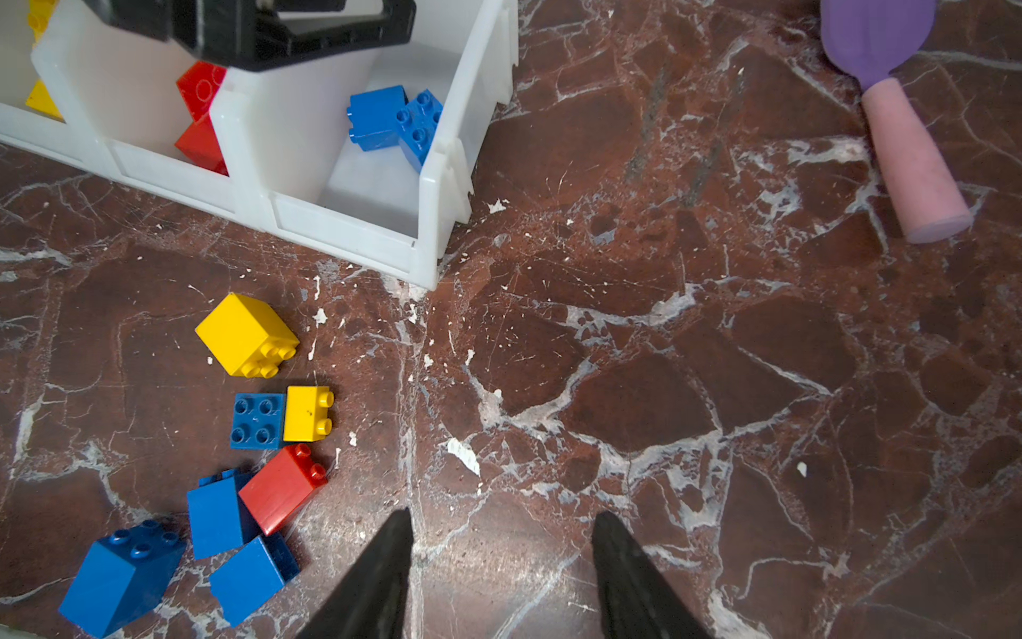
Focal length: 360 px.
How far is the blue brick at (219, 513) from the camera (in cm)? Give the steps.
Physical size ≈ 3.6 cm
Edge pixels: (189, 517), (248, 511)
Apparent size = √((248 − 189)² + (517 − 511)²) = 59 px
Distance = focal length × physical size ÷ apparent size = 360 × 3.6 ÷ 59 = 22.0 cm
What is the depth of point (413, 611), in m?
0.22
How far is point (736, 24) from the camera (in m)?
0.26
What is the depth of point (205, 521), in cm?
22.0
